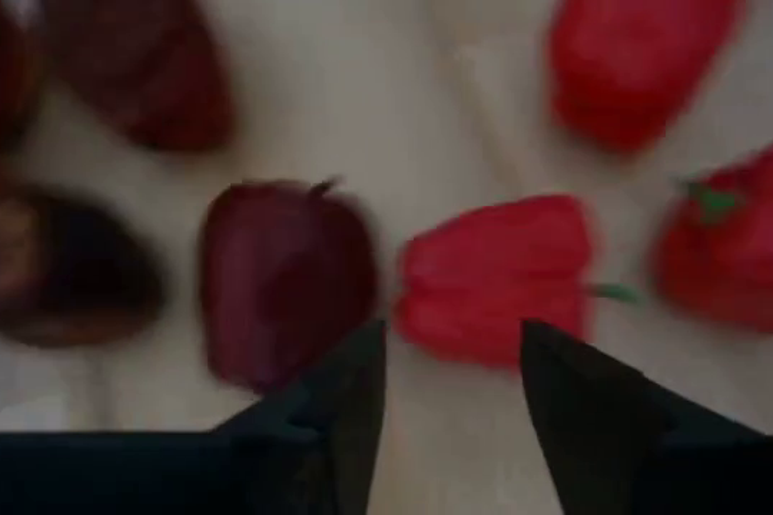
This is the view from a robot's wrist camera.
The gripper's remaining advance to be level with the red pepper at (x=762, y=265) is 6.0 cm.
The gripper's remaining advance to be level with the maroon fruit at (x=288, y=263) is 5.2 cm.
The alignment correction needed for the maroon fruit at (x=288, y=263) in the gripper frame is 5.4 cm left and 0.1 cm up.
